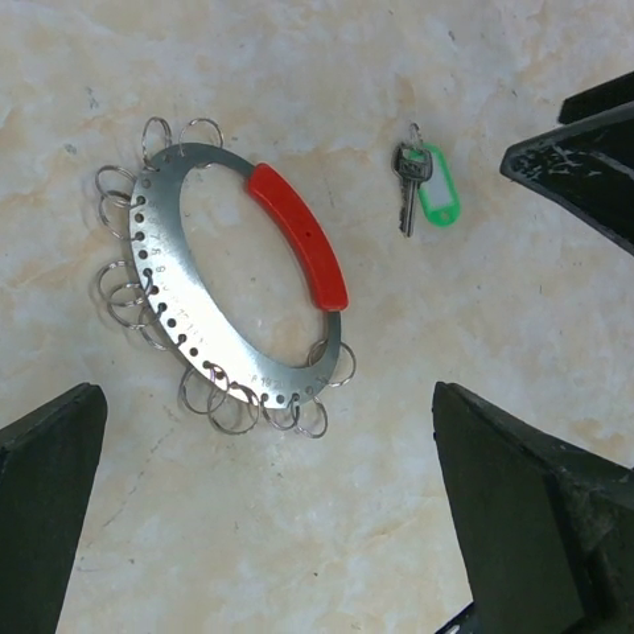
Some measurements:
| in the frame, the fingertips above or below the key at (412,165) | below |
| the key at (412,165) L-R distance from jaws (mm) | right by 81 |
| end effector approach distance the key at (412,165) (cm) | 19 |
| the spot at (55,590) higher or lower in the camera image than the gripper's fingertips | lower |
